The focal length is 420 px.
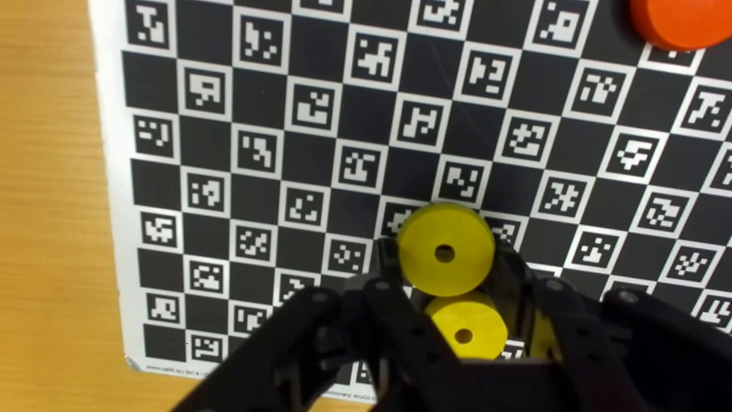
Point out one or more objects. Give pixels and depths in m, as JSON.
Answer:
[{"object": "yellow disc", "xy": [446, 277], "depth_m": 0.159}]

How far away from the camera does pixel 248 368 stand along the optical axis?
0.297 ft

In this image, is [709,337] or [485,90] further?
[485,90]

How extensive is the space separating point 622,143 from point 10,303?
0.925 feet

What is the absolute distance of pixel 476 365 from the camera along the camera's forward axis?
0.313 feet

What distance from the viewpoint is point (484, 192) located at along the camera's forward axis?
16.4 centimetres

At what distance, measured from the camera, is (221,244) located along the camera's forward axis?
179 millimetres

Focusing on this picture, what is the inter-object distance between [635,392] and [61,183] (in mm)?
217

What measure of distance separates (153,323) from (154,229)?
50 mm

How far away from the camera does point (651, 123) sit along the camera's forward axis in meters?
0.152

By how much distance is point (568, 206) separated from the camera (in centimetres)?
16.5

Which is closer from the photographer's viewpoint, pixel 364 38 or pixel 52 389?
pixel 364 38

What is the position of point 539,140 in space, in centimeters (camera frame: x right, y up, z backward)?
(6.4, 2.5, -15.6)

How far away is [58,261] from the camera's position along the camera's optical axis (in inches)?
7.74

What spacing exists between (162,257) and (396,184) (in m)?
0.107

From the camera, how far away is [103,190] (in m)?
0.185

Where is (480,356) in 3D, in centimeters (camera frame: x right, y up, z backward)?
(4.8, -6.3, -17.8)

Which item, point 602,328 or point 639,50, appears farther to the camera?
point 639,50
